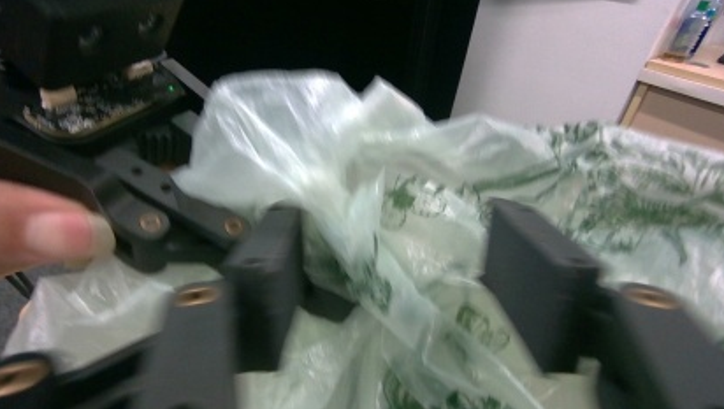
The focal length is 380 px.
From this vantage point, how far off is pixel (67, 195)? Reply in plain English.
Answer: Pixel (67, 195) appears at a camera distance of 10.5 centimeters.
Distance to pixel (152, 181) exceeds distance to pixel (60, 44) by how much? Reply in plain English.
Answer: The offset in depth of pixel (152, 181) relative to pixel (60, 44) is 2.4 centimeters.
Distance of pixel (85, 64) from the lens? Reply in plain English.
Answer: The z-distance from the camera to pixel (85, 64) is 10.1 centimeters.
the depth at pixel (241, 192)? Reply in plain English.
Answer: The depth of pixel (241, 192) is 10.7 centimeters.
pixel (76, 234) further from lens than pixel (580, 53)
(Y/N)
Answer: N
How far does pixel (580, 53) sit from pixel (152, 181)? Reply in plain English.
Answer: distance from pixel (152, 181) to pixel (580, 53) is roughly 158.7 centimeters
Find the distance between pixel (60, 44) and pixel (241, 192). Reply in plain English.
Answer: The Euclidean distance from pixel (60, 44) to pixel (241, 192) measures 5.4 centimeters.
